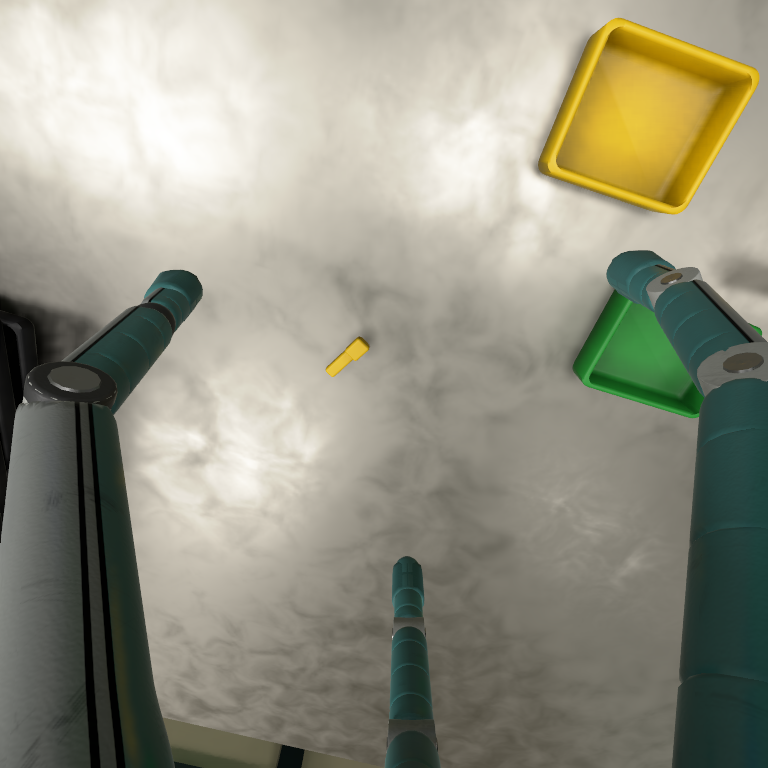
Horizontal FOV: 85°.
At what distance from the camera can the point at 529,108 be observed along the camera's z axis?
339 millimetres

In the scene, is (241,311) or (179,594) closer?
(241,311)

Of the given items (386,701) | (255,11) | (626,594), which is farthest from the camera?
(386,701)

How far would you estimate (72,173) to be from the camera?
0.383 metres

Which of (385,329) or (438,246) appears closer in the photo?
(438,246)

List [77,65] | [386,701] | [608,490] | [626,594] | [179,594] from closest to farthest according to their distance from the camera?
[77,65], [608,490], [626,594], [179,594], [386,701]

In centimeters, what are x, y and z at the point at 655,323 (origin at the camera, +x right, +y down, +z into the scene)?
(26.5, -5.9, 40.7)

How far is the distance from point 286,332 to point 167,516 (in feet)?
1.090

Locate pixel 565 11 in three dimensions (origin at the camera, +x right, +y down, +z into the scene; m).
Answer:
(0.135, -0.278, 0.311)

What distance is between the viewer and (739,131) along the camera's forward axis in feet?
1.105

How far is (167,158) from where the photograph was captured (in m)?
0.373

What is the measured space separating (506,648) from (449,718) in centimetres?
22.6

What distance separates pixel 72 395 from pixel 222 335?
39.0 centimetres

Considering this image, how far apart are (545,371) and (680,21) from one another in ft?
0.957

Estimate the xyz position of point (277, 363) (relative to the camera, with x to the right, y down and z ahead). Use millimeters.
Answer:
(-117, -22, 456)

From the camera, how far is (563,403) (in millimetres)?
455

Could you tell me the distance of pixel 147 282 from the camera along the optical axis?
0.425 m

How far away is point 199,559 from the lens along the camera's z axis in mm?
605

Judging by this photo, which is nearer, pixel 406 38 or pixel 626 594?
pixel 406 38

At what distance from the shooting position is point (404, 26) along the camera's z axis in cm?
32.1

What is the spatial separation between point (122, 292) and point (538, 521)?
1.804 feet

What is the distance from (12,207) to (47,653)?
519 millimetres

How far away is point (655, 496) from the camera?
1.650ft
